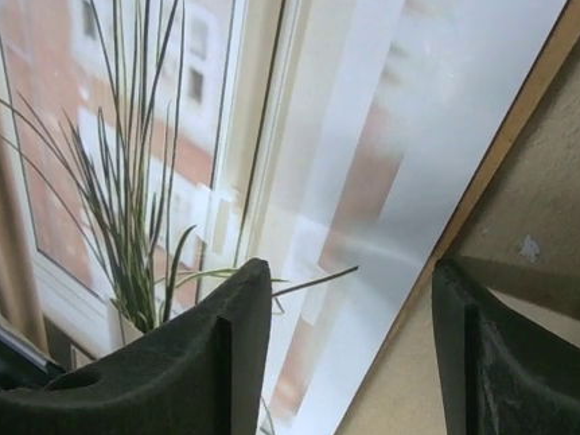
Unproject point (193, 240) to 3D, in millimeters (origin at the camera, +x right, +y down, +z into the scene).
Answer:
(-33, 8, 208)

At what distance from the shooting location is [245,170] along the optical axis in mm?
172

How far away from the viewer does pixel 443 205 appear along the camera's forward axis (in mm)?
136

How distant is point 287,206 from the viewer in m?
0.170

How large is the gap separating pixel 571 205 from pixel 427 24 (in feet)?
0.159

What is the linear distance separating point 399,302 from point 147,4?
0.347 ft

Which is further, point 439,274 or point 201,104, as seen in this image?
point 201,104

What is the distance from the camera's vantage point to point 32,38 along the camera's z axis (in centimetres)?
20.2

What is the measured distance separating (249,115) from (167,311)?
0.388 feet

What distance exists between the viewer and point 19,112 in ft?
0.768

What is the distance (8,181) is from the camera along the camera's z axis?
0.897 ft

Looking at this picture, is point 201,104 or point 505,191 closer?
point 505,191

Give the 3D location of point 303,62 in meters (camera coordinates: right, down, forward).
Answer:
(0.003, -0.037, 0.139)

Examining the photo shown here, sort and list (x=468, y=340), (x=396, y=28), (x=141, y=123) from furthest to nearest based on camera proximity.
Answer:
(x=141, y=123) > (x=396, y=28) > (x=468, y=340)

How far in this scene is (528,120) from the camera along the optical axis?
4.50 inches

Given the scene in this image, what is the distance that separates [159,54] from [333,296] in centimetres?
8.7

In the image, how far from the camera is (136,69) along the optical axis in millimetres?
178

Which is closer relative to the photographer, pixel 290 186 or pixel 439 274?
pixel 439 274

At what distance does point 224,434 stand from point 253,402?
1.07 inches

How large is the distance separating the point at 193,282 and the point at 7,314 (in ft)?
0.688

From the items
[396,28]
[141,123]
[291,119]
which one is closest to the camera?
[396,28]

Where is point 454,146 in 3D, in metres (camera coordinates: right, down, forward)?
(0.037, -0.016, 0.126)

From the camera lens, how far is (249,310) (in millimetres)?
117
